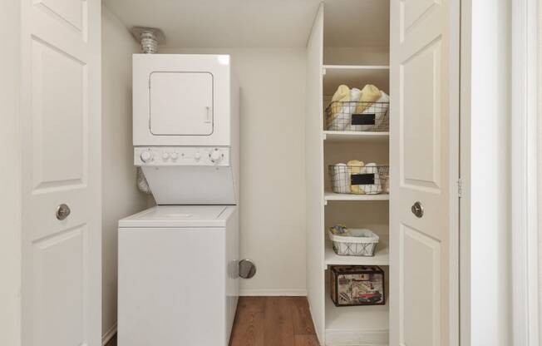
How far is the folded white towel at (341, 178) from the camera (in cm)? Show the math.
Edge pixels: (340, 163), (340, 193)
Real span ≈ 20.5 cm
Span in the image = 193 − 163 = 30 px
Focal length ≈ 300 px
Depth = focal length × real span ÷ span in the image = 300 × 20.5 ÷ 30 = 205.0 cm
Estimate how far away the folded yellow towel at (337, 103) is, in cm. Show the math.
Edge pixels: (348, 87), (326, 123)
Real span ≈ 28.0 cm
Span in the image = √((348 − 326)² + (123 − 87)²) = 42 px
Depth = focal length × real span ÷ span in the image = 300 × 28.0 ÷ 42 = 200.0 cm
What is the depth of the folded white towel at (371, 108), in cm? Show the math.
Edge pixels: (351, 115), (388, 115)
Real span ≈ 24.5 cm
Span in the image = 388 − 351 = 37 px
Depth = focal length × real span ÷ span in the image = 300 × 24.5 ÷ 37 = 198.6 cm
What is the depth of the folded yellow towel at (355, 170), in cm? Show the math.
Edge pixels: (356, 159), (352, 193)
Real span ≈ 22.5 cm
Span in the image = √((356 − 352)² + (193 − 159)²) = 34 px
Depth = focal length × real span ÷ span in the image = 300 × 22.5 ÷ 34 = 198.5 cm
